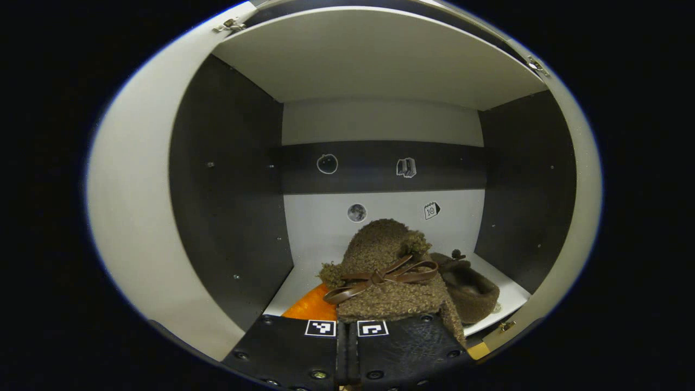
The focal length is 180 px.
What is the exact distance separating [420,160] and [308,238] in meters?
0.327

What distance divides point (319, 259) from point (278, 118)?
383mm

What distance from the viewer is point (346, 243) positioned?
38.9 centimetres

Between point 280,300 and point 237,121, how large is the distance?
36.8cm

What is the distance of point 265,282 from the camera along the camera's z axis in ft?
0.829

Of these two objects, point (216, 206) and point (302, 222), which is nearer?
point (216, 206)

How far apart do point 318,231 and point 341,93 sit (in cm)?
34.8

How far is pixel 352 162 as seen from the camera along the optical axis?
0.356 metres

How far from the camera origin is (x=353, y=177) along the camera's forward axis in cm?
36.2

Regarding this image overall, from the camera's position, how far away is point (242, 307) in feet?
0.549

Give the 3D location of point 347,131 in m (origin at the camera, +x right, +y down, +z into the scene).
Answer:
(0.003, -0.159, 0.344)

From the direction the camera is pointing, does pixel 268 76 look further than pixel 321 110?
No

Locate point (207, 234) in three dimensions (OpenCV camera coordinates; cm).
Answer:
(-15.0, 4.5, 14.0)

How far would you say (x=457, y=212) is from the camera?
0.379 metres

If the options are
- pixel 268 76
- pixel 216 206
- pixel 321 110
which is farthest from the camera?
pixel 321 110

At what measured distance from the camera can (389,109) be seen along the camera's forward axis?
0.335 metres

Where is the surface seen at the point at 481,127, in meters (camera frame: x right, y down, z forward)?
(0.374, -0.219, 0.335)

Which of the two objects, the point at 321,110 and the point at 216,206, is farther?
the point at 321,110

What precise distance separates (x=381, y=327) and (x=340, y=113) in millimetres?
393

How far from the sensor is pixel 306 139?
0.346 meters

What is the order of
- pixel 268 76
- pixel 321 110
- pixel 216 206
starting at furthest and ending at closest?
pixel 321 110 → pixel 268 76 → pixel 216 206

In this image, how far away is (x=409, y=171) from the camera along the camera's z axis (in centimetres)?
36.0

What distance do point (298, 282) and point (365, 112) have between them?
46.2 centimetres
